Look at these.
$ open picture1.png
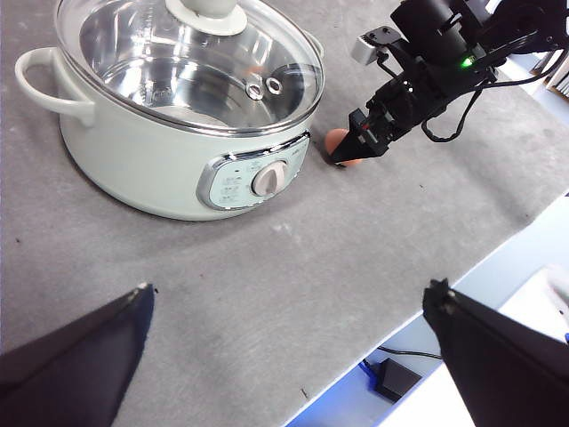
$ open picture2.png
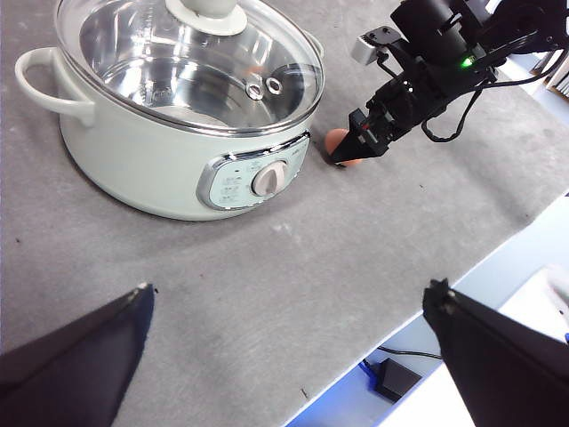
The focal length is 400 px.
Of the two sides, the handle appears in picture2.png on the left.
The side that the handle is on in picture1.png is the left.
